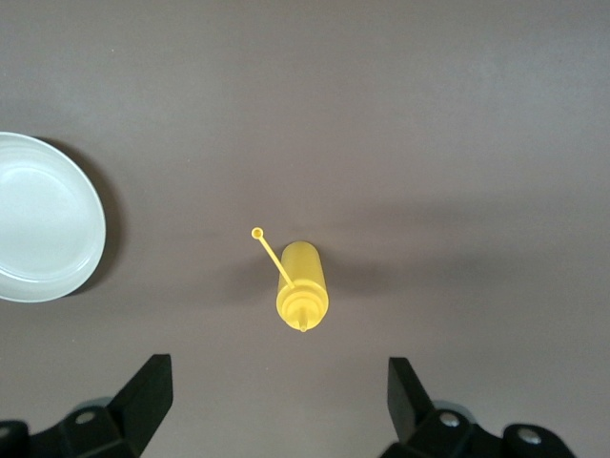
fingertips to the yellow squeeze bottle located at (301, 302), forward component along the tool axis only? 15.4cm.
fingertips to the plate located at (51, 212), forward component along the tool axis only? 28.5cm.
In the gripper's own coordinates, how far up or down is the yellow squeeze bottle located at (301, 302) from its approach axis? 2.1cm down.
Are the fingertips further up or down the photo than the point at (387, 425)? Up.
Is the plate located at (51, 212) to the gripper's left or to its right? Left.
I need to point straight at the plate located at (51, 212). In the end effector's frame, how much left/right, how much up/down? 29.3cm left; 4.9cm up.
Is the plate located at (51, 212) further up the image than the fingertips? Yes.
